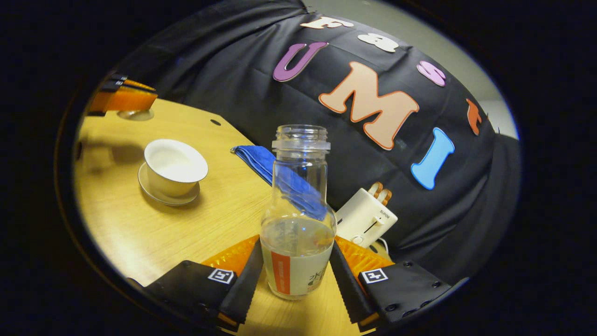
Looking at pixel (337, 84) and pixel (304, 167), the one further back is pixel (337, 84).
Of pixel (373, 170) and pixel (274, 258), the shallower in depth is pixel (274, 258).
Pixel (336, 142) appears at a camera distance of 22 inches.
